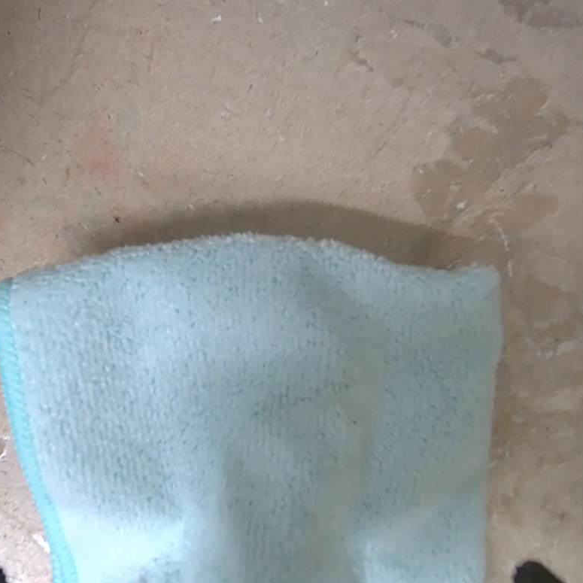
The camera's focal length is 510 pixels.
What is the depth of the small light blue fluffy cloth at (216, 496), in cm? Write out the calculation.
True span ≈ 13.5 cm
Opposite edges: (34, 496), (484, 496)
Span in pixels = 484 − 34 = 450 px
Distance = focal length × true span / span in pixels = 510 × 13.5 / 450 = 15.3 cm
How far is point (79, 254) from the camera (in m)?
0.183
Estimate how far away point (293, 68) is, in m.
0.184
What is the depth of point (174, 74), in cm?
18.6
